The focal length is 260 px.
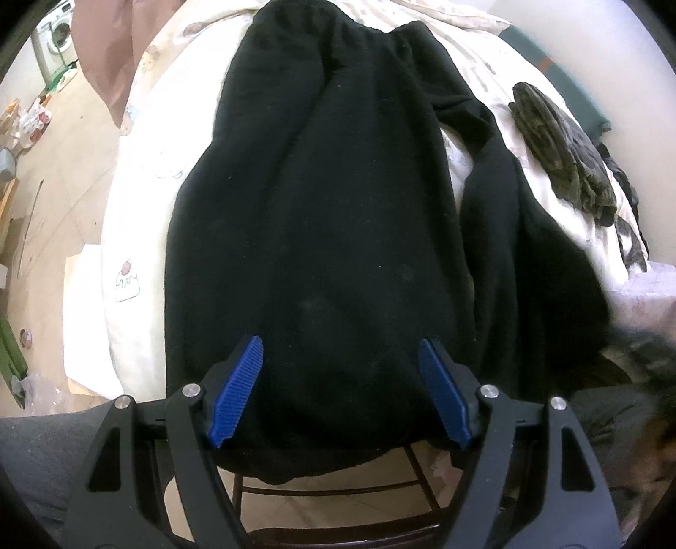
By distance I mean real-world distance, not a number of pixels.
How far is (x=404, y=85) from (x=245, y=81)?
201mm

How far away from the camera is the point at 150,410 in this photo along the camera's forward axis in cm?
6.1

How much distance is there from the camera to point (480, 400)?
6.7 centimetres

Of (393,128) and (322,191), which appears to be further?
(393,128)

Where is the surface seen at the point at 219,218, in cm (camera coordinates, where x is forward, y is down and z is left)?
(17.7, -3.9, 8.8)

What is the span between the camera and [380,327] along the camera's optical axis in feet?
0.57

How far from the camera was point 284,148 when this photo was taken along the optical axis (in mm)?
213

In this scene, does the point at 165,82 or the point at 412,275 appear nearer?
the point at 412,275

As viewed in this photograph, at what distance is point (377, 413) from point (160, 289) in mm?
179

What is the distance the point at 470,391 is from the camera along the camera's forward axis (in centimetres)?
7.2

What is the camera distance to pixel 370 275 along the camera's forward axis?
0.19m

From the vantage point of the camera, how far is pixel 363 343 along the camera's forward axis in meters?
0.17

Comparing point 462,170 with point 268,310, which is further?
point 462,170

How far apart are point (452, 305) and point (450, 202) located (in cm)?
9.5

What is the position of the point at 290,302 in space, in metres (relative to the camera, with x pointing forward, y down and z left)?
(0.168, 0.020, 0.031)

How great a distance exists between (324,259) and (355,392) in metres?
0.09

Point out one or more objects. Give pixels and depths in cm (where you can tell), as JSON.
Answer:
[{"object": "crumpled olive garment", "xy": [562, 156]}, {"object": "cream printed bed cover", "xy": [140, 202], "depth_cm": 17.4}, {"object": "pink cloth", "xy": [105, 55]}, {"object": "black pants", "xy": [320, 220], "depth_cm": 19.2}, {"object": "washing machine", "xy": [55, 36]}]

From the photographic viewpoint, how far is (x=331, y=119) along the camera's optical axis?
232 mm
